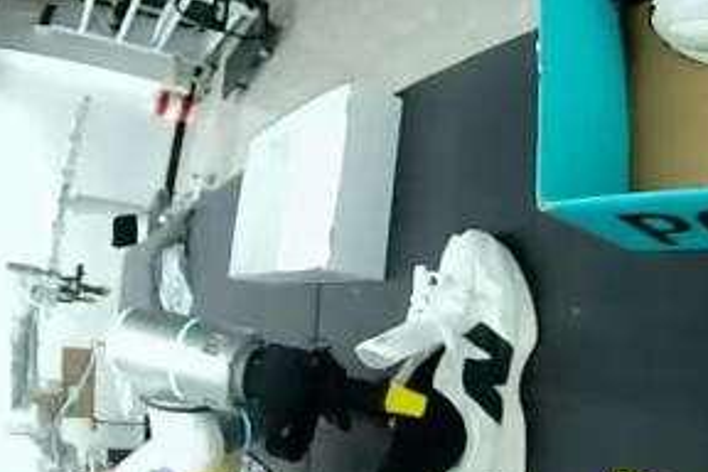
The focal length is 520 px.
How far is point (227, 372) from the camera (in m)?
0.514
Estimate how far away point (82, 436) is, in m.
3.597
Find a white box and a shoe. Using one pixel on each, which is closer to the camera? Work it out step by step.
White box: pixel (320, 168), depth ~ 92.9 cm
Shoe: pixel (468, 310), depth ~ 54.1 cm
Compare the depths: 54.1 < 92.9
Closer to the camera: shoe
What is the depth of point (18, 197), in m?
3.426
